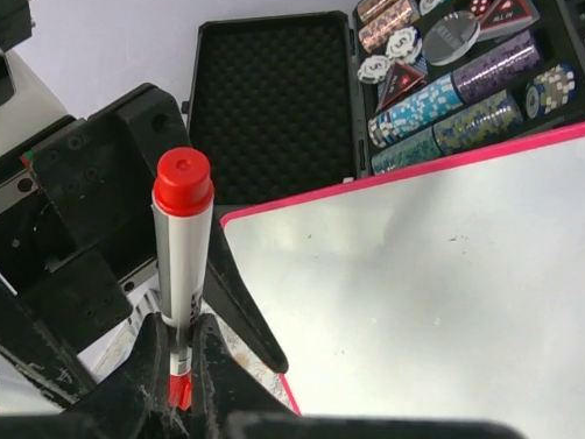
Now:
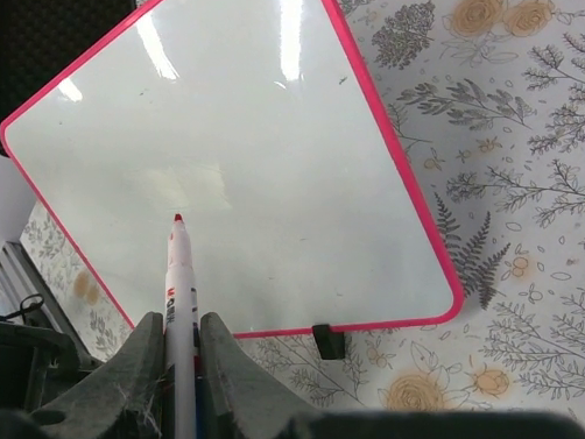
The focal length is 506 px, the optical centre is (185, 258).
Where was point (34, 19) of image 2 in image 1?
[237, 76]
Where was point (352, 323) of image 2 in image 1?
out of view
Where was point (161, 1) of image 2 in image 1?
[542, 148]
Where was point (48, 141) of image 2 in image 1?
[283, 249]
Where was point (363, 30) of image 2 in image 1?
out of view
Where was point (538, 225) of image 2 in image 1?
out of view
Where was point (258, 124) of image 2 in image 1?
out of view
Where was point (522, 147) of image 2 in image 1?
out of view
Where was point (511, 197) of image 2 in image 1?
out of view
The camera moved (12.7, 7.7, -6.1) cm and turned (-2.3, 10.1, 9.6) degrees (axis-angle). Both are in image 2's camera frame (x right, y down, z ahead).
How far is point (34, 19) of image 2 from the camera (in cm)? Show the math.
Match in image 1: (237, 76)
Lens distortion: small
With the camera's turn undone = (237, 76) rotated by (2.3, -10.1, -9.6) degrees = (115, 53)
Disparity in x = 115 - 34 = 81 px
Pixels from centre = 115 - 185 = -70 px
Depth = (focal length * move right - pixels from centre * move ahead) / disparity = (506 * 12.7 - (-70) * (-6.1)) / 81 = (6426.2 - 427) / 81 = 5999.2 / 81 = 74.1 cm
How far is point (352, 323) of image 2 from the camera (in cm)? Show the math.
Match in image 1: out of view, so can't triangulate
Estimated depth ~ 38.9 cm
